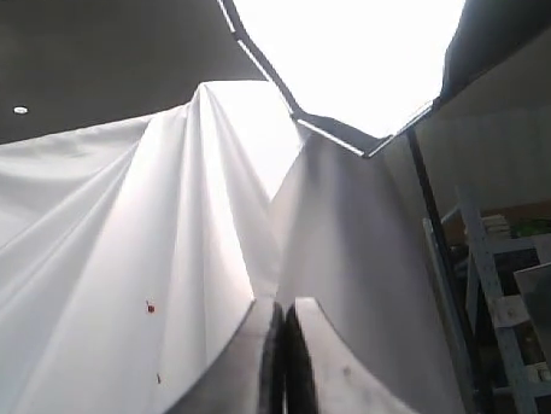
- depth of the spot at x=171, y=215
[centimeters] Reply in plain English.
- In this image, the depth of the spot at x=171, y=215 is roughly 90.4 centimeters.
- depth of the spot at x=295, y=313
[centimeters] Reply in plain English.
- In this image, the depth of the spot at x=295, y=313 is roughly 10.7 centimeters.
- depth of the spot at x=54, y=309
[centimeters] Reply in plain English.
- In this image, the depth of the spot at x=54, y=309 is roughly 88.7 centimeters.
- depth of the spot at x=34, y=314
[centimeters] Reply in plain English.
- In this image, the depth of the spot at x=34, y=314 is roughly 87.4 centimeters.
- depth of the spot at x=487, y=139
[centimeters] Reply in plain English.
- In this image, the depth of the spot at x=487, y=139 is roughly 361.4 centimeters.
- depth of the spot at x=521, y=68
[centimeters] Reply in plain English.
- In this image, the depth of the spot at x=521, y=68 is roughly 319.0 centimeters.
